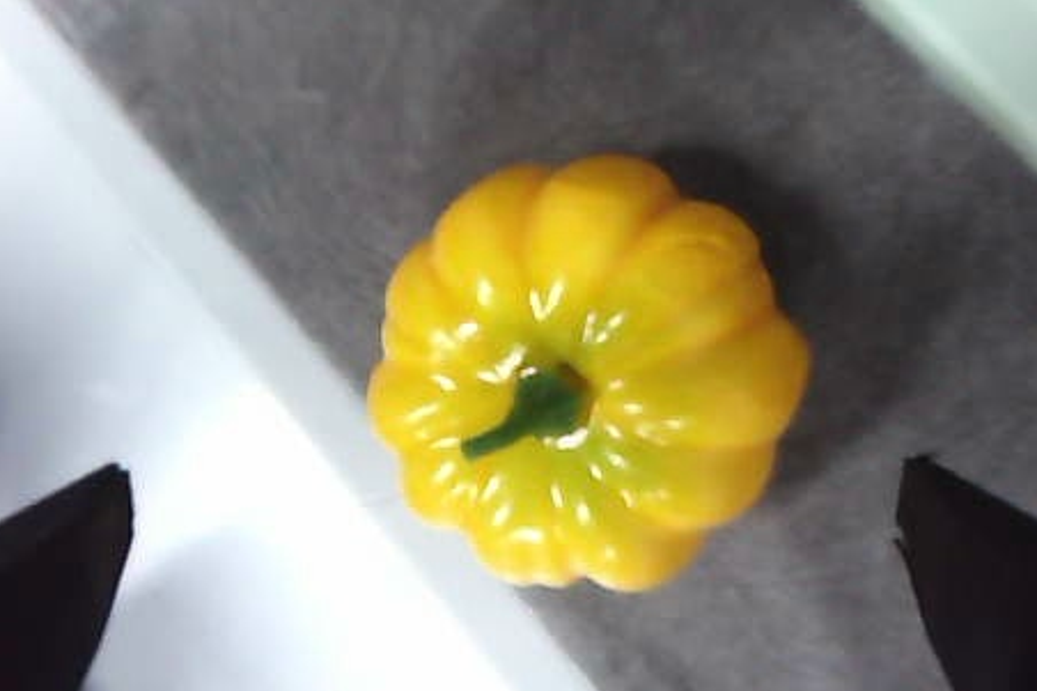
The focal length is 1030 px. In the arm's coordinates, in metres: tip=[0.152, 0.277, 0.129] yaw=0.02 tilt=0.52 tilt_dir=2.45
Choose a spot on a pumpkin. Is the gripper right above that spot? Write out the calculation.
Pumpkin: pixel (586, 363)
Going straight down, the gripper lands at: (650, 410)
Offset right in the picture ≈ -0.012 m
Offset up in the picture ≈ 0.006 m
Picture right, in the arm's axes = (cos(yaw), sin(yaw)) = (cos(0.02), sin(0.02)) = (1.000, 0.020)
Picture up, in the arm's axes = (-sin(yaw), cos(yaw)) = (-0.020, 1.000)
Move = offset right × picture right + offset up × picture up = -0.012 × (1.000, 0.020) + 0.006 × (-0.020, 1.000) = (-0.012, 0.006) m
New position = tip + move = (0.152, 0.277) + (-0.012, 0.006) = (0.140, 0.283) m
Distance to move = √((-0.012)² + 0.006²) = 0.013 m
Lined up (within 0.02 m)? 0.013 < 0.02, so yes
